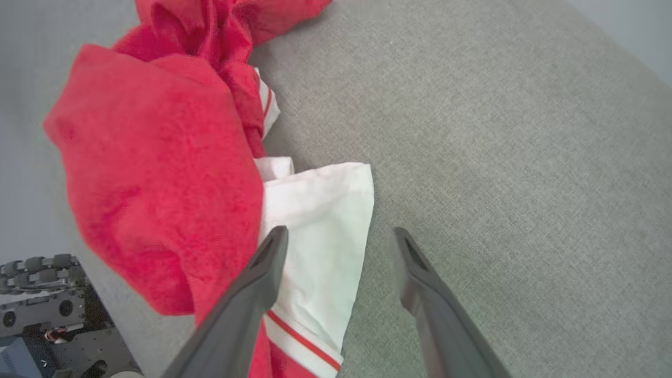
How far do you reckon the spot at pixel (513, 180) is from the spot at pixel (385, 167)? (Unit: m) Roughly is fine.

0.09

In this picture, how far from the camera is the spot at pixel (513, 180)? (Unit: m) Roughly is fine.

0.17

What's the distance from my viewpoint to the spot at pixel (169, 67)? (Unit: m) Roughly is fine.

0.12

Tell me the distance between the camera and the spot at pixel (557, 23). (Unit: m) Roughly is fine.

0.22

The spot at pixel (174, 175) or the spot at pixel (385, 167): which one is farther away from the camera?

spot at pixel (385, 167)

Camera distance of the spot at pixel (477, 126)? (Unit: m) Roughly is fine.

0.18

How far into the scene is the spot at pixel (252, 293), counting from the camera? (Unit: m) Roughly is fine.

0.08

